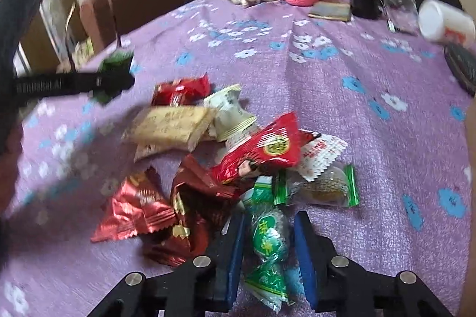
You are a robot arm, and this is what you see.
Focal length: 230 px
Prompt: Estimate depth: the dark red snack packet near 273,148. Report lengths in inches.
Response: 4.8 in.

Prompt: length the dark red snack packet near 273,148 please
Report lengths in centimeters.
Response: 5.1 cm.

